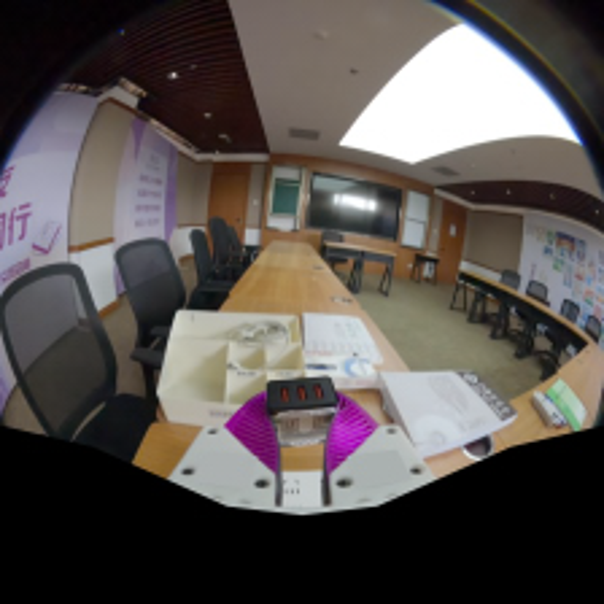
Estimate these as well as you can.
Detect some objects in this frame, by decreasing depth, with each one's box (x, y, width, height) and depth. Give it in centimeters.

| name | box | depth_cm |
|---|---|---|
| wooden door | [437, 200, 29, 83] | 537.6 |
| large black display screen | [307, 173, 95, 67] | 497.4 |
| wooden door | [208, 162, 43, 81] | 482.6 |
| black mesh office chair | [321, 229, 27, 41] | 446.6 |
| purple banner | [113, 119, 65, 132] | 238.3 |
| black mesh office chair | [208, 216, 35, 64] | 206.0 |
| black mesh office chair | [189, 229, 46, 81] | 125.6 |
| black mesh office chair | [116, 237, 70, 159] | 95.7 |
| white booklet | [302, 313, 81, 51] | 59.4 |
| white paper box | [305, 353, 75, 35] | 41.3 |
| coiled white cable | [227, 321, 62, 24] | 38.4 |
| beige compartment storage box | [156, 310, 149, 116] | 35.4 |
| white booklet | [380, 372, 138, 86] | 31.8 |

